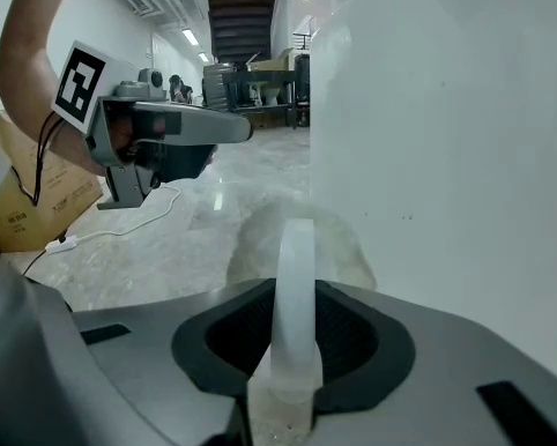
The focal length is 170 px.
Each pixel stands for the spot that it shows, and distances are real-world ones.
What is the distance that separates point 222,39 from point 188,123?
4.789 meters

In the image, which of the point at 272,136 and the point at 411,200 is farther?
the point at 272,136

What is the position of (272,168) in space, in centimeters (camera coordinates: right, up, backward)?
(-4.2, 32.6, -100.5)

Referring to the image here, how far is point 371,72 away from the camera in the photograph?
0.181m

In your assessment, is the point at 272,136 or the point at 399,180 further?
the point at 272,136

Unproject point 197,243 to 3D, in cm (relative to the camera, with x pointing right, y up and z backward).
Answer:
(-24.6, -6.5, -51.5)

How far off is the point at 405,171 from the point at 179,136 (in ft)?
0.836

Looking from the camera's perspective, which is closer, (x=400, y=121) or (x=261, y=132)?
(x=400, y=121)

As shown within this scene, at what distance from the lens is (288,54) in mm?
2039

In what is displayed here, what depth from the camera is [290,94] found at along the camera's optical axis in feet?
7.895

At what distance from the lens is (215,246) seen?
0.500 metres

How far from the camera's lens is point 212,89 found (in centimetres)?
236.0

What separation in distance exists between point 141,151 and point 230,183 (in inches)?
28.59

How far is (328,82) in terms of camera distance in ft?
1.030

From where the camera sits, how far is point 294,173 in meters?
0.907

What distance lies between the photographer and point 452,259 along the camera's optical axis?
0.455ft

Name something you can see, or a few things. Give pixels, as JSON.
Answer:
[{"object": "white handle", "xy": [298, 279]}, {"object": "white bathtub", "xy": [490, 125]}]

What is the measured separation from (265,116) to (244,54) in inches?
95.44
